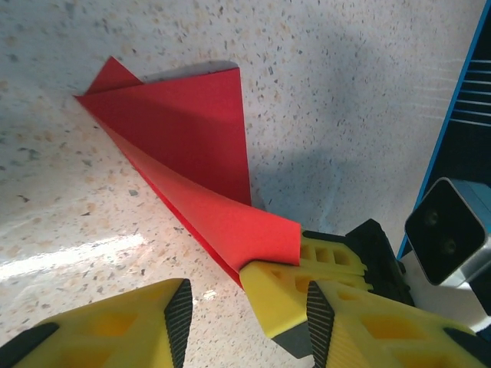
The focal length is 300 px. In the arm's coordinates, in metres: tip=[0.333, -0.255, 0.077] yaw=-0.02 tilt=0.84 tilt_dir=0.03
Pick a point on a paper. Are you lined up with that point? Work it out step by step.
Paper: pixel (192, 146)
Spot straight below the gripper: (141, 218)
Offset right in the image ~ 0.030 m
Offset up in the image ~ 0.028 m
Image right, in the arm's axes = (cos(yaw), sin(yaw)) = (cos(-0.02), sin(-0.02)) = (1.000, -0.020)
Image up, in the arm's axes = (-sin(yaw), cos(yaw)) = (0.020, 1.000)
Move = offset right * image right + offset up * image up = 0.030 * (1.000, -0.020) + 0.028 * (0.020, 1.000) = (0.031, 0.027) m
Target = tip + move = (0.333, -0.255) + (0.031, 0.027) = (0.364, -0.228) m
Distance to move = sqrt(0.031**2 + 0.027**2) = 0.041 m
Lined up (within 0.02 m)? 0.041 >= 0.02, so no
